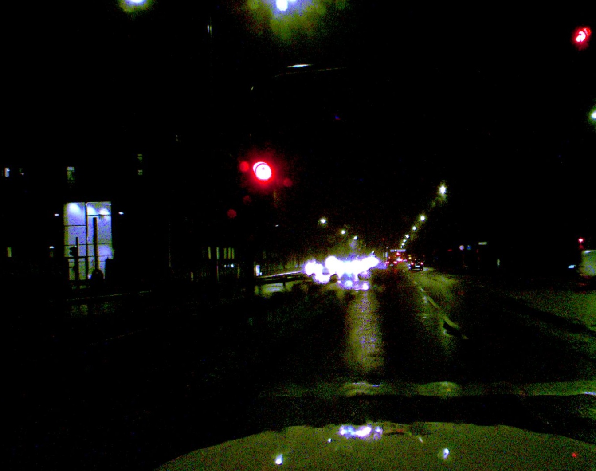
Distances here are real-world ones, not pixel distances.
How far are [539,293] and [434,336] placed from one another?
1030 cm

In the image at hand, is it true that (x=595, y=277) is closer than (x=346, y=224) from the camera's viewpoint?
Yes

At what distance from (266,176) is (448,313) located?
6133mm

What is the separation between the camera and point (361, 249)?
4213cm

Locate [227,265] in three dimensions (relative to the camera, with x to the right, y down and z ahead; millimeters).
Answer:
(-9576, 4310, 65190)

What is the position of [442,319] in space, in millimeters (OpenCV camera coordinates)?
(3617, 2076, 10254)

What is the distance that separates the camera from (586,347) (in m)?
6.40

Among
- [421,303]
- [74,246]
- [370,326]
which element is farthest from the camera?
[74,246]

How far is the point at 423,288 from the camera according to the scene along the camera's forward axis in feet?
65.6

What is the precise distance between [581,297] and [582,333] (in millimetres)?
7616

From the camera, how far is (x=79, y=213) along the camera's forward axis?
3173 centimetres

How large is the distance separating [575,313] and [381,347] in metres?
6.57

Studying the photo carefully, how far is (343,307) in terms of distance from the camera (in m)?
14.1

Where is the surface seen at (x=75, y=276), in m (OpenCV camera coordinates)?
(-13.57, 2.65, 30.64)

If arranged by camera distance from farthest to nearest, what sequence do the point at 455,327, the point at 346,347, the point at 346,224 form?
the point at 346,224
the point at 455,327
the point at 346,347

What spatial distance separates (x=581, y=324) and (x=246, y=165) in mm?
8015

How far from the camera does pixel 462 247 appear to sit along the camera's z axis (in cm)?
4972

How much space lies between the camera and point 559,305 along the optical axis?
1190cm

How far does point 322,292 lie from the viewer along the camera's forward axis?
1640cm

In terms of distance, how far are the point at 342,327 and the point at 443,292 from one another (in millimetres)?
9704

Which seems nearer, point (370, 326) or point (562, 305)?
point (370, 326)

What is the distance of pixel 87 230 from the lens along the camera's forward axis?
105 ft

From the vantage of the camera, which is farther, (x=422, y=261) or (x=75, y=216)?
(x=422, y=261)
